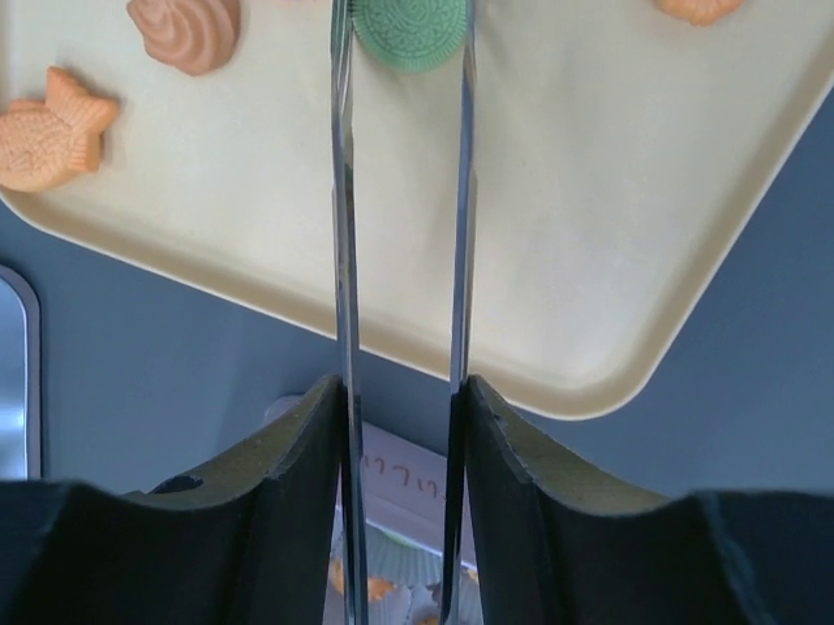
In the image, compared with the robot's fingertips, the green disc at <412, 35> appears higher.
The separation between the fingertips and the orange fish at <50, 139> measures 18.2cm.
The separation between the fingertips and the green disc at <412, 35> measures 12.4cm.
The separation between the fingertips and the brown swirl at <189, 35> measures 15.3cm.
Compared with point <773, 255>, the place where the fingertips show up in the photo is lower.
